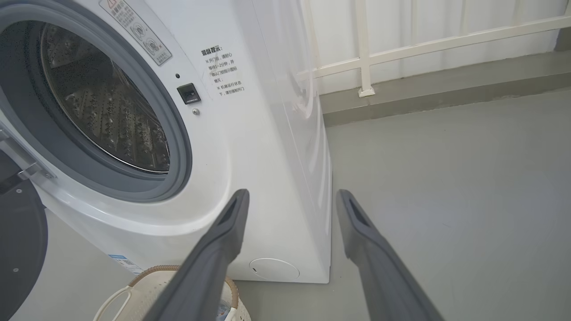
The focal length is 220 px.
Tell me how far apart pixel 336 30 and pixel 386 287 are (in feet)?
2.891

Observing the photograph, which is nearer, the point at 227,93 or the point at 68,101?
the point at 227,93

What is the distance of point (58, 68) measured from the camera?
1.228ft

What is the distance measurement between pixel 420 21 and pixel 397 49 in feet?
0.355

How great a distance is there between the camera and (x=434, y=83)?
2.679ft

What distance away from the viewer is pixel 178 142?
0.281m

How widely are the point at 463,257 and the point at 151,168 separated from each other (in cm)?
65.1

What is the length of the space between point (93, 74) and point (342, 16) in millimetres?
749

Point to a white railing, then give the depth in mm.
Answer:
(403,53), 782 mm

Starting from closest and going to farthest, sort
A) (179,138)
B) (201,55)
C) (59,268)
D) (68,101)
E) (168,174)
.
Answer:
(201,55) < (179,138) < (168,174) < (68,101) < (59,268)

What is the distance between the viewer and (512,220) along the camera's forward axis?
1.377 feet

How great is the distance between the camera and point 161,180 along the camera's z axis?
0.351 metres

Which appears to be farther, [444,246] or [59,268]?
[59,268]

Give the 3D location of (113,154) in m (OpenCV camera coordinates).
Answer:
(-0.361, -0.009, 0.452)

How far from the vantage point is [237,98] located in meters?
0.210

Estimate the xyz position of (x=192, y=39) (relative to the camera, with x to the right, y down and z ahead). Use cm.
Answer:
(-7.9, -10.4, 18.6)

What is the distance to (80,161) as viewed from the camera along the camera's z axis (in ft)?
1.303

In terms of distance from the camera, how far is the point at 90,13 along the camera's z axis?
207mm
